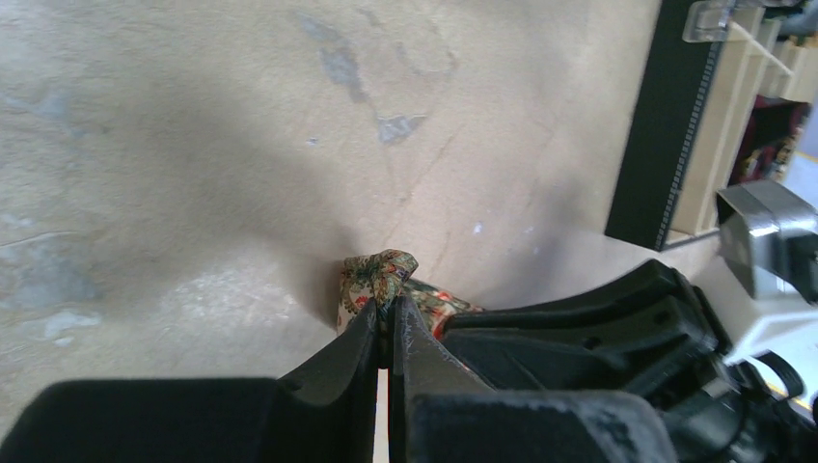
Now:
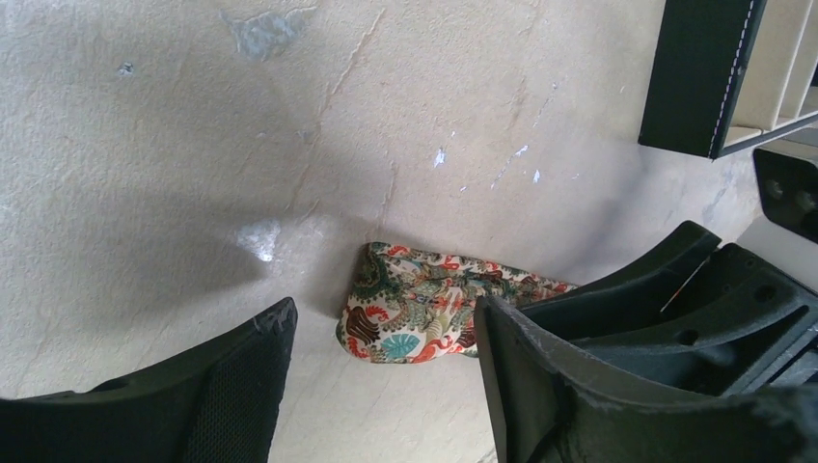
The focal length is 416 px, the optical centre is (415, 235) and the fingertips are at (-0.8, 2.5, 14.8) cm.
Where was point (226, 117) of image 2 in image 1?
[358, 180]
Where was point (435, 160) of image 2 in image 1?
[474, 230]
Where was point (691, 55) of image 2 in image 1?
[645, 175]
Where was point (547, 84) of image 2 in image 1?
[551, 183]
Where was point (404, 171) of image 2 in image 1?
[454, 235]
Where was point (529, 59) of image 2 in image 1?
[542, 164]
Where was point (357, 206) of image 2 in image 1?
[420, 258]
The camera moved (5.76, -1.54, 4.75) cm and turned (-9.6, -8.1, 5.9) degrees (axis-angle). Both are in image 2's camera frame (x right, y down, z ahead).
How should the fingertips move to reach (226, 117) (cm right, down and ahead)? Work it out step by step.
Match in image 1: (358, 180)
Lens distortion: small
Corrected for the turn = (358, 180) rotated by (9.6, 8.1, -5.9) degrees = (407, 111)
Shift in x = 407 - 226 = 181 px
Pixels from centre = 407 - 415 = -8 px
Depth = (focal length * move right - pixels from centre * move ahead) / shift = (416 * 5.76 - (-8) * 4.75) / 181 = (2396.16 - (-38)) / 181 = 2434.16 / 181 = 13.4 cm
Right of the camera = (x - centre x) * depth / focal length = (226 - 415) * 13.4 / 416 = -6.1 cm
Down from the camera = (y - centre y) * depth / focal length = (117 - 235) * 13.4 / 416 = -3.8 cm
Offset = (right, down, depth) - fingertips = (-6.1, -3.8, 13.4) - (-0.8, 2.5, 14.8) = (-5.3, -6.3, -1.4) cm
If I closed now, would that point be between the fingertips? no
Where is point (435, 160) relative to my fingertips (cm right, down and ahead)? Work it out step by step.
Match in image 1: (474, 230)
Lens distortion: small
Corrected for the turn = (474, 230) rotated by (9.6, 8.1, -5.9) degrees = (533, 149)
Shift in x = 533 - 435 = 98 px
Pixels from centre = 533 - 415 = 118 px
Depth = (focal length * move right - pixels from centre * move ahead) / shift = (416 * 5.76 - 118 * 4.75) / 98 = (2396.16 - 560.5) / 98 = 1835.66 / 98 = 18.7 cm
Right of the camera = (x - centre x) * depth / focal length = (435 - 415) * 18.7 / 416 = 0.9 cm
Down from the camera = (y - centre y) * depth / focal length = (160 - 235) * 18.7 / 416 = -3.4 cm
Offset = (right, down, depth) - fingertips = (0.9, -3.4, 18.7) - (-0.8, 2.5, 14.8) = (1.7, -5.9, 3.9) cm
If I closed now, would that point be between the fingertips? no
